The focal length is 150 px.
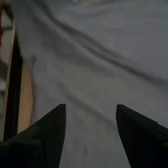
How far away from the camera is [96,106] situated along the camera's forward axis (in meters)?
0.318

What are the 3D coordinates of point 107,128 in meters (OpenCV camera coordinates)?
(0.046, 0.088, 0.300)

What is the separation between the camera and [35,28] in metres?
0.421

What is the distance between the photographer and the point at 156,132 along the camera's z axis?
0.216 feet

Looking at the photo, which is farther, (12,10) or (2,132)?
(12,10)

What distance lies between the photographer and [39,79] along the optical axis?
1.183 ft

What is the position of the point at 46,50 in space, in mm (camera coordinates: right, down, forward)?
(-97, -86, 389)

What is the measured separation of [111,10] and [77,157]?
370mm

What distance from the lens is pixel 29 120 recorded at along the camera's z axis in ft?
1.075

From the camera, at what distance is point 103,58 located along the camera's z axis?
0.357 meters

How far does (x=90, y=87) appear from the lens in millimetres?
336

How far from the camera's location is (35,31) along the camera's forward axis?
0.417 m

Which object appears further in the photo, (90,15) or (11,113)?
(90,15)

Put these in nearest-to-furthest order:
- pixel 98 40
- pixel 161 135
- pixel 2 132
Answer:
pixel 161 135, pixel 2 132, pixel 98 40

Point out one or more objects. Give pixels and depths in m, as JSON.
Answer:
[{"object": "grey cloth", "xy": [139, 61], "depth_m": 0.342}]

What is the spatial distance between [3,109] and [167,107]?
1.116 ft

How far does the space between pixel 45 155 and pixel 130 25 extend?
389 millimetres

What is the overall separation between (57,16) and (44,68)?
16.2cm
